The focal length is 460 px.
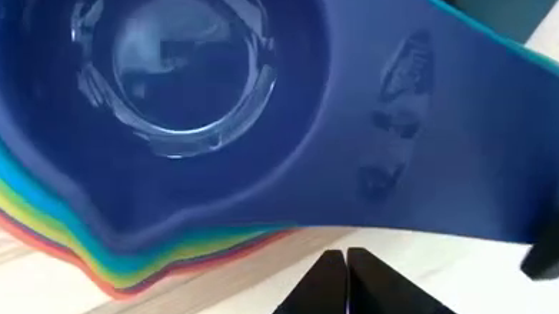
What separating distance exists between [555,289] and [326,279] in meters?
0.148

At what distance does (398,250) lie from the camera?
0.170m

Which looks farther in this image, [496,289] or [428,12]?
[496,289]

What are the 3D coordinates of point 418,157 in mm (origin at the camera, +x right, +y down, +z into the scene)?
(29, 0, 95)

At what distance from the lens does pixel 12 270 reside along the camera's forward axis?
150 millimetres

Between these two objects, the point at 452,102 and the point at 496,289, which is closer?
the point at 452,102

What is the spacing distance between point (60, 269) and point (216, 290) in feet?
0.169

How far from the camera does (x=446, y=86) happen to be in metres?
0.093

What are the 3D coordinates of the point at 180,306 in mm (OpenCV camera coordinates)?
(-34, 52, 160)

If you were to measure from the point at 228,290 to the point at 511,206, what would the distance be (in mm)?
100

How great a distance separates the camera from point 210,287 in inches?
6.35

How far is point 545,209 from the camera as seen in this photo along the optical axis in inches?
3.98

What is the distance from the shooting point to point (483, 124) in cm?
9.6

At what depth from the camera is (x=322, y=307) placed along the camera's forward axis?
72 mm

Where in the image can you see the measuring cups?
[169, 84]

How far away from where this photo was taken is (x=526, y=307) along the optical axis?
0.598 feet

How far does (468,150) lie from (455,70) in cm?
1.7

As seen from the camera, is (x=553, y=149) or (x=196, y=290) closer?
(x=553, y=149)
